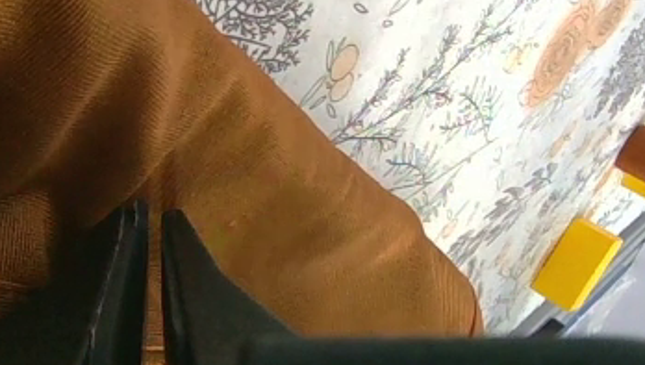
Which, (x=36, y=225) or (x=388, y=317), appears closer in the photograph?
(x=36, y=225)

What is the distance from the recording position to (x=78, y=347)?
0.263ft

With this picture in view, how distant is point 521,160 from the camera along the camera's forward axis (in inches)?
14.06

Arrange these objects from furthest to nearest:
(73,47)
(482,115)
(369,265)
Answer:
(482,115), (369,265), (73,47)

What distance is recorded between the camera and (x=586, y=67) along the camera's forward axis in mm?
356

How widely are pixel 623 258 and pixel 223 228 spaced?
645 millimetres

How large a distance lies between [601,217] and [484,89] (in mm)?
334

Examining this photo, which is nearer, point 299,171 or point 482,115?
point 299,171

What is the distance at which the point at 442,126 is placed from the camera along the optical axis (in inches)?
10.37

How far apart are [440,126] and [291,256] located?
8.9 centimetres

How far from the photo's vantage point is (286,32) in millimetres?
166

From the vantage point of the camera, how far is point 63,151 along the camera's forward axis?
11.1 cm

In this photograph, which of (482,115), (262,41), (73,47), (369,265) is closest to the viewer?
(73,47)

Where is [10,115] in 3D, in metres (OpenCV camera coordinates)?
(-0.041, -0.009, 0.099)

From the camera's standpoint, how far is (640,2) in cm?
36.6

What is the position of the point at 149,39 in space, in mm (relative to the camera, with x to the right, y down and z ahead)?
(-24, -20, 109)

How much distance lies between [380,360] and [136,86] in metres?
0.09

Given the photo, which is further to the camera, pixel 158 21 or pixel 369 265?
pixel 369 265

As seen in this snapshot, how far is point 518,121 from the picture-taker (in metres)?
0.32

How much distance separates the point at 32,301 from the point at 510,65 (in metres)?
0.22

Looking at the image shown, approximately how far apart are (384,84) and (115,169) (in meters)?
0.11

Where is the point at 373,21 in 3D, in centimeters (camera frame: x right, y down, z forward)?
(1.1, -3.8, 19.3)

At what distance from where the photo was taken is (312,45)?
0.18 metres
